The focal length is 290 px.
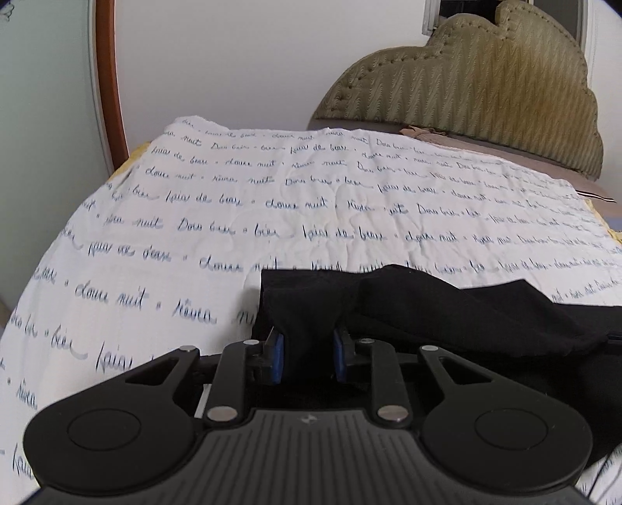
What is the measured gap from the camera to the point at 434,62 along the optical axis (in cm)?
81.2

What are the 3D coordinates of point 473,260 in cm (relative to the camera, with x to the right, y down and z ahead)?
(22.5, 0.1, 35.6)

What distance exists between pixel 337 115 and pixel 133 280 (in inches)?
35.15

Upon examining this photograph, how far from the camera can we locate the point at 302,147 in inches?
21.67

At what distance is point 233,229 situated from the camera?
0.350 meters

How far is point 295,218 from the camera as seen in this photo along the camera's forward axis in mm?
385

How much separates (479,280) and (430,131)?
0.897 m

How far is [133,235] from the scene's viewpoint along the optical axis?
31.2 centimetres

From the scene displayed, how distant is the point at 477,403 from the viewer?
0.057 meters

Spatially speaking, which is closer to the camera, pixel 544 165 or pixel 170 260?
pixel 170 260

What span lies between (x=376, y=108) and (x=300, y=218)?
2.517 feet

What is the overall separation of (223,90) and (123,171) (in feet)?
1.994

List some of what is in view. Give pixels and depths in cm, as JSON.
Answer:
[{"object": "white bedspread", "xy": [241, 217], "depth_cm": 37.1}]

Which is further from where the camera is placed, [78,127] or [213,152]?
[78,127]

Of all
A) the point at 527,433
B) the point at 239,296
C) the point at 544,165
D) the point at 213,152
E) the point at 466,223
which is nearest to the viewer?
the point at 527,433

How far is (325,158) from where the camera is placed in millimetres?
522

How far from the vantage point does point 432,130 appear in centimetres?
100.3

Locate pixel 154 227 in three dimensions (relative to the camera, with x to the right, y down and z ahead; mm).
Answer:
(-196, -40, 331)
